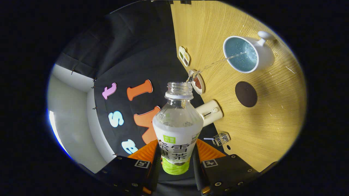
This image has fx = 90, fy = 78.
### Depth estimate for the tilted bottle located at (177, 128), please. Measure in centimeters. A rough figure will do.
8

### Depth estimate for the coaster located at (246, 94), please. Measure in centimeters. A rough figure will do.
22

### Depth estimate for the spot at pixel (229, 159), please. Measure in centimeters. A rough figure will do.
6

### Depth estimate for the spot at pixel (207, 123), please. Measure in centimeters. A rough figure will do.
42

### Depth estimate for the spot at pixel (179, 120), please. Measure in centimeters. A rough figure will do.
9

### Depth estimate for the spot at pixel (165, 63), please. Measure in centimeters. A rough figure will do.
87

